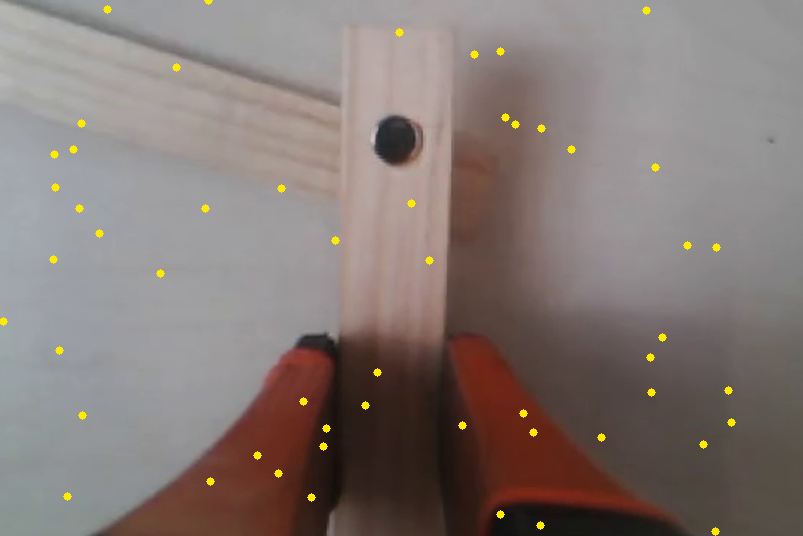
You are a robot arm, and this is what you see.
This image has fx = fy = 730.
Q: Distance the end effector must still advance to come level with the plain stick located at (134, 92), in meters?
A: approximately 0.027 metres
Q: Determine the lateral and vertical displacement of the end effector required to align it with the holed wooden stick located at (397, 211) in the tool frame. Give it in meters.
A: right: 0.000 metres / up: 0.033 metres
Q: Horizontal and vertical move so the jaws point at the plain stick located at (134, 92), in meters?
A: left: 0.046 metres / up: 0.043 metres
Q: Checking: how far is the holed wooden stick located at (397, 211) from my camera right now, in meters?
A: approximately 0.106 metres
